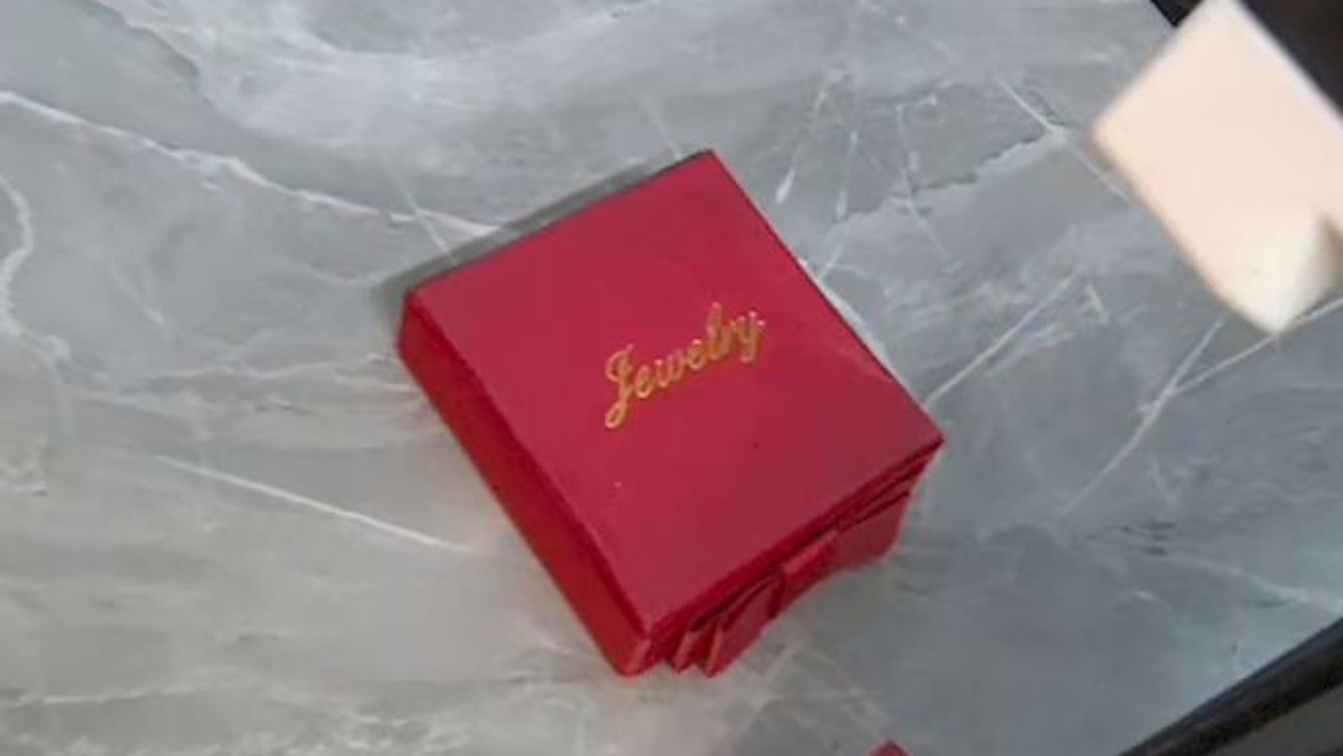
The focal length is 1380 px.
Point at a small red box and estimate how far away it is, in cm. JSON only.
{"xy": [691, 434], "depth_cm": 28.4}
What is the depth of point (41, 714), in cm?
24.9
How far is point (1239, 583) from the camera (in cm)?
32.8
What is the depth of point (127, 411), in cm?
27.9
